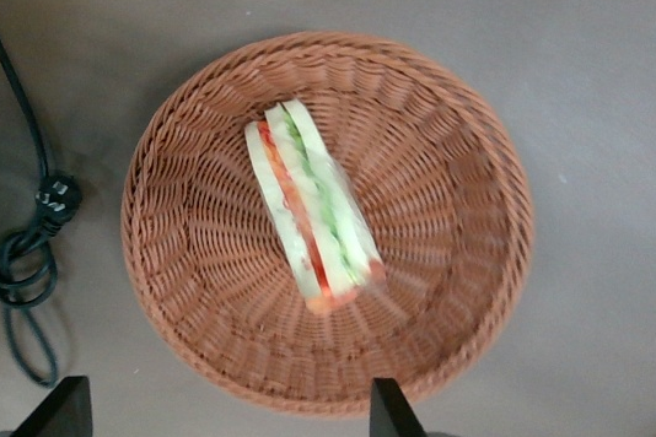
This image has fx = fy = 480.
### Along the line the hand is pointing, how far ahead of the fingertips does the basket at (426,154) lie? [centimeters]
20.2 cm more.

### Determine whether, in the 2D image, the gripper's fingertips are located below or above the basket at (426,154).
The gripper's fingertips appear below the basket at (426,154) in the 2D image.

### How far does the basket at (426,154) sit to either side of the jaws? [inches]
Approximately 5.1 in right.

